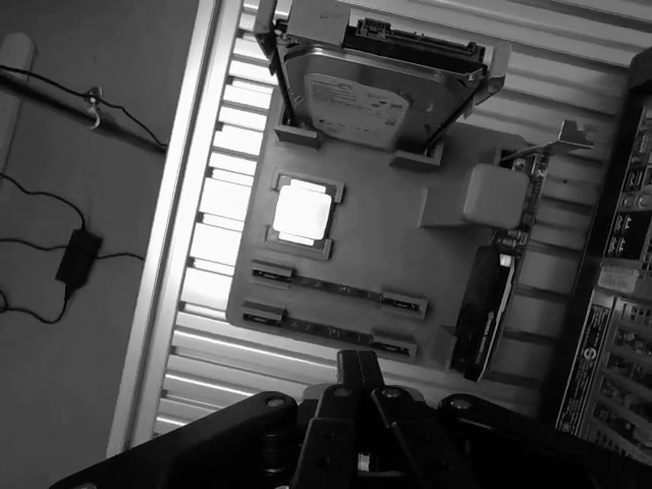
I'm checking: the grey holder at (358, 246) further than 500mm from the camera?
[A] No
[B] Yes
[A]

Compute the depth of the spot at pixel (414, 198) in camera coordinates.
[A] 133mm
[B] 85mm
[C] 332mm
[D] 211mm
[C]

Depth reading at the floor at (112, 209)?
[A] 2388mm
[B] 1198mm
[B]

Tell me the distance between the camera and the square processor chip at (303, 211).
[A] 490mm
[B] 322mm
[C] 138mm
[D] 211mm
[B]

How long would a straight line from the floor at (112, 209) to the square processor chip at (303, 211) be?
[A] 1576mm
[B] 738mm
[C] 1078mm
[C]

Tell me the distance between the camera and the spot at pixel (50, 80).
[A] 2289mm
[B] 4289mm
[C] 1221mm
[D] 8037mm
[C]

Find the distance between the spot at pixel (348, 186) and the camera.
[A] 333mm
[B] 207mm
[A]

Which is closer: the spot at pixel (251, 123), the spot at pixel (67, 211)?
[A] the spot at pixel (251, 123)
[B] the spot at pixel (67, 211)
[A]

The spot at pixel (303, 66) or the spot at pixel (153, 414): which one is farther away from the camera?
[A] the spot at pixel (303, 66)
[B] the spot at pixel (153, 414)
[B]

